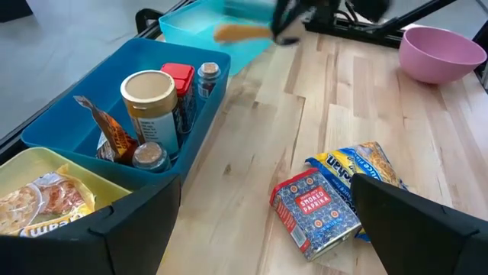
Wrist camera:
Someone sees this photo directly on a screen. Which half, left or right, should they look at to find the brown pouch?
A: left
B: right
Answer: A
Dragging the tan-lidded jar near column 148, row 88 to the left in the image: away from the centre or toward the centre?
A: toward the centre
B: away from the centre
Answer: B
